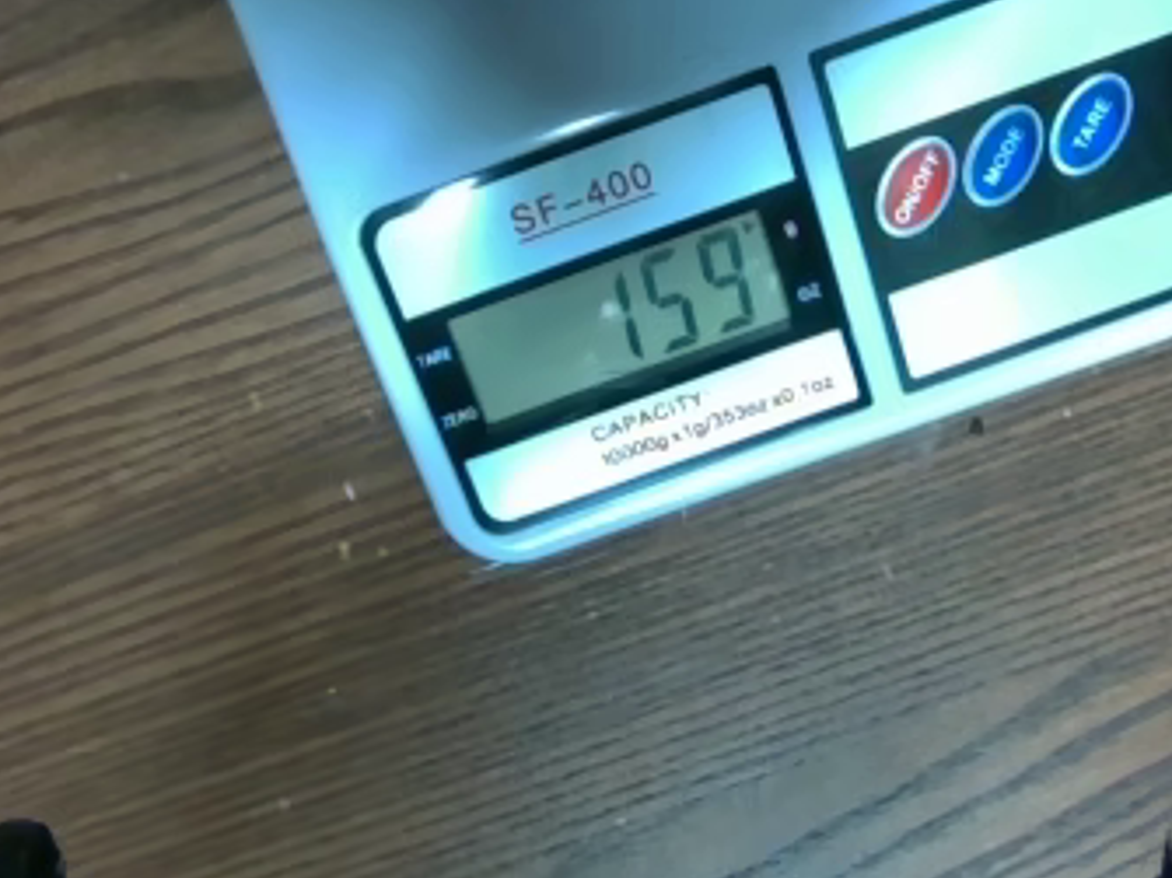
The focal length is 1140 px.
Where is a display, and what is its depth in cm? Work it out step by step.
Position in the image: (683, 295)
Edges: (466, 369), (774, 266)
Span in the image = sqrt((774 - 466)**2 + (369 - 266)**2) = 325 px
Actual span ~ 5.2 cm
Distance from the camera = focal length * actual span / span in the image = 1140 * 5.2 / 325 = 18.2 cm
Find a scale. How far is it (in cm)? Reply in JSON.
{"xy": [760, 190], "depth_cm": 17.7}
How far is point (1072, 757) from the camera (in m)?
0.22
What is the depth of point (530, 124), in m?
0.17
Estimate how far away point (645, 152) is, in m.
0.17
